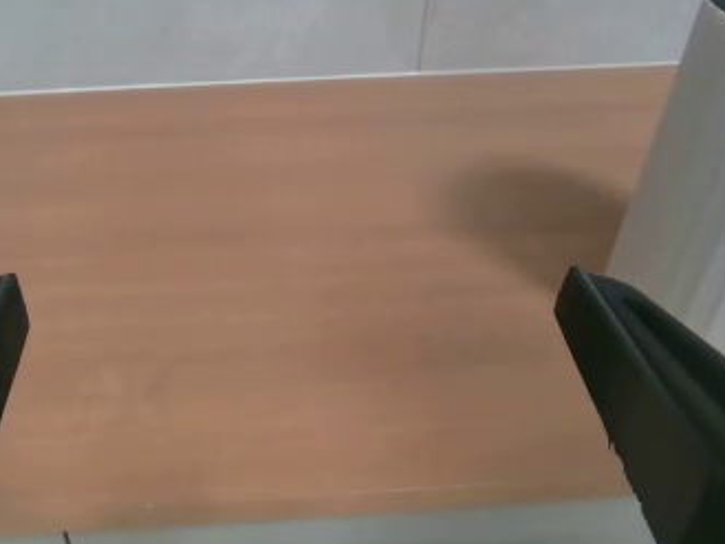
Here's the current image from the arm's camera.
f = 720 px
Comparing the spot at pixel (567, 179) with the spot at pixel (133, 404), the object at greater depth is the spot at pixel (567, 179).
Comparing the spot at pixel (399, 216) with the spot at pixel (640, 139), the object at greater depth is the spot at pixel (640, 139).
Comparing the spot at pixel (34, 71) with the spot at pixel (241, 327), the object at greater depth is the spot at pixel (34, 71).
